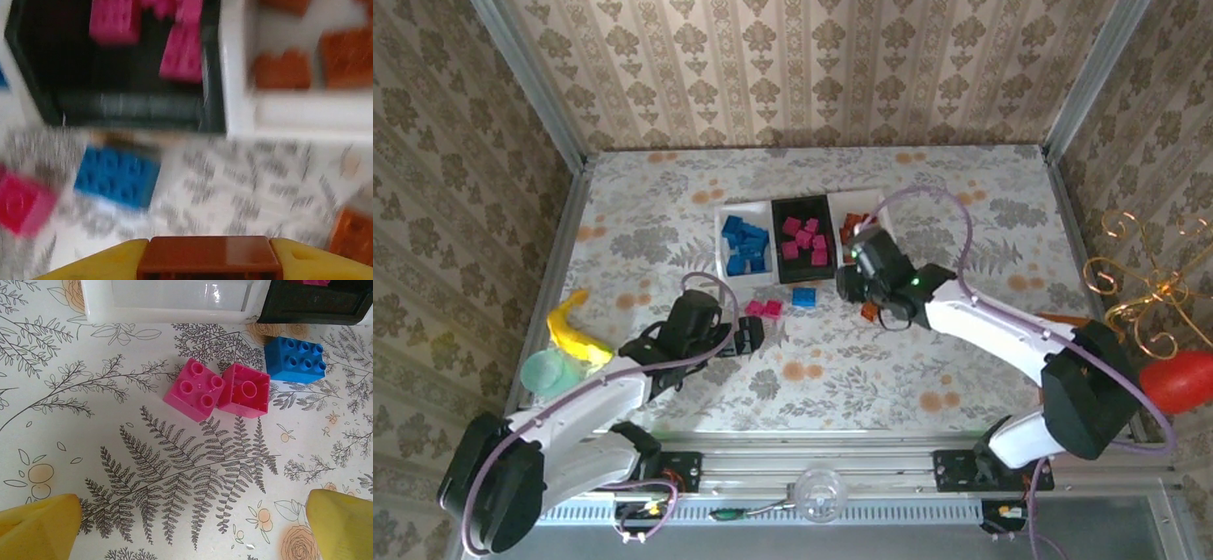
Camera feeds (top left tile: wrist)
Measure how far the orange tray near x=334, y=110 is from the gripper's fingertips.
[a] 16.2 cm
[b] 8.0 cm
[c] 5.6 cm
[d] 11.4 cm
[d] 11.4 cm

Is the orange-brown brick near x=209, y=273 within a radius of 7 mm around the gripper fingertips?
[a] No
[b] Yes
[a] No

